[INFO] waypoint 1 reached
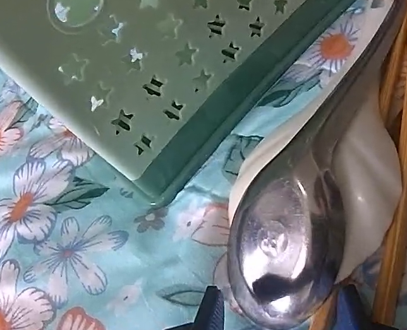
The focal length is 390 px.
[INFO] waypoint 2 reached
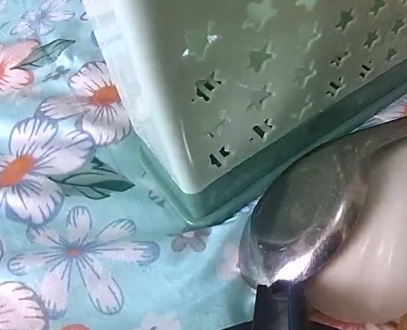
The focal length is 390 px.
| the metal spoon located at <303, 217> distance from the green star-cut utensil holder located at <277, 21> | 64 mm |
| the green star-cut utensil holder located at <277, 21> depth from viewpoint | 104 mm |
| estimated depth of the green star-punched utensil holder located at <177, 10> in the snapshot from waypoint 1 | 143 mm |
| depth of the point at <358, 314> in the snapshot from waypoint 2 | 111 mm |
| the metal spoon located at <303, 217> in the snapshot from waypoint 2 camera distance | 125 mm |
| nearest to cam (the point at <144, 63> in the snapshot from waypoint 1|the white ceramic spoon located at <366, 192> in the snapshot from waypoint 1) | the white ceramic spoon located at <366, 192> in the snapshot from waypoint 1 |
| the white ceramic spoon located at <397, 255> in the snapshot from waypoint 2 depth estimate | 111 mm |
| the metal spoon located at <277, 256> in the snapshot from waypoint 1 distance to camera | 118 mm |
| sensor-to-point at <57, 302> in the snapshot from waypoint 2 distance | 126 mm |
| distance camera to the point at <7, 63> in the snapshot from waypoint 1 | 110 mm |
